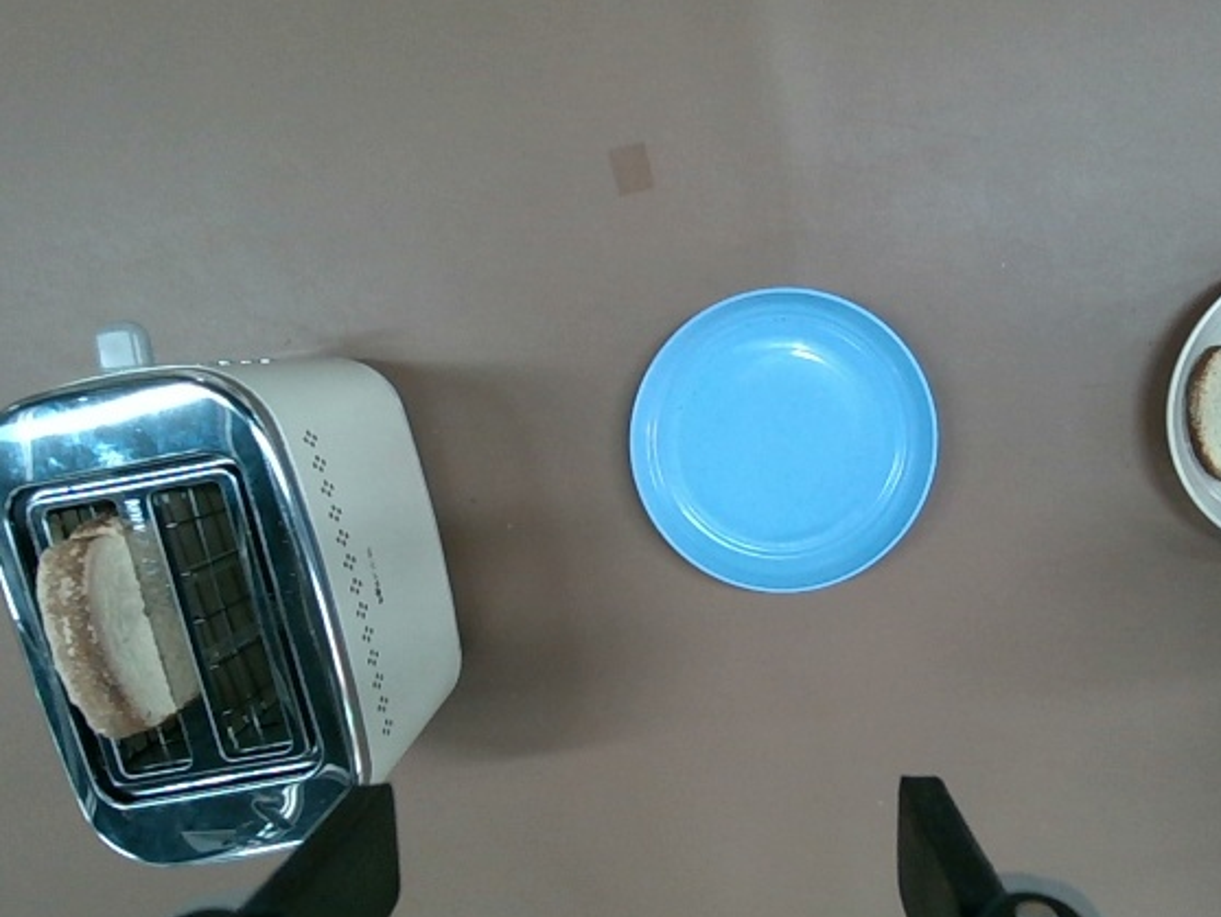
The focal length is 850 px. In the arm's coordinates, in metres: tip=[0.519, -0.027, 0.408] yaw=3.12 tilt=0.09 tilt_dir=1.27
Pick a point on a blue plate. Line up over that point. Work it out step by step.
Blue plate: pixel (784, 423)
Spot straight below the gripper: (707, 461)
Offset right in the picture ≈ 0.051 m
Offset up in the picture ≈ 0.025 m
Picture right, in the arm's axes = (cos(yaw), sin(yaw)) = (cos(3.12), sin(3.12)) = (-1.000, 0.022)
Picture up, in the arm's axes = (-sin(yaw), cos(yaw)) = (-0.022, -1.000)
Move = offset right * picture right + offset up * picture up = 0.051 * (-1.000, 0.022) + 0.025 * (-0.022, -1.000) = (-0.052, -0.024) m
New position = tip + move = (0.519, -0.027) + (-0.052, -0.024) = (0.467, -0.051) m
Distance to move = sqrt((-0.052)^2 + (-0.024)^2) = 0.057 m
Lined up before moving (within 0.02 m)? 0.057 >= 0.02, so no
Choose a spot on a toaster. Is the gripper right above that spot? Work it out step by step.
Toaster: pixel (265, 480)
Spot straight below the gripper: (707, 461)
Offset right in the picture ≈ -0.204 m
Offset up in the picture ≈ 0.022 m (as if seen from straight overhead; perspective puts the point's pixel below the landing spot)
Picture right, in the arm's axes = (cos(yaw), sin(yaw)) = (cos(3.12), sin(3.12)) = (-1.000, 0.022)
Picture up, in the arm's axes = (-sin(yaw), cos(yaw)) = (-0.022, -1.000)
Move = offset right * picture right + offset up * picture up = -0.204 * (-1.000, 0.022) + 0.022 * (-0.022, -1.000) = (0.204, -0.026) m
New position = tip + move = (0.519, -0.027) + (0.204, -0.026) = (0.723, -0.053) m
Distance to move = sqrt(0.204^2 + (-0.026)^2) = 0.206 m
Lined up (within 0.02 m)? 0.206 >= 0.02, so no
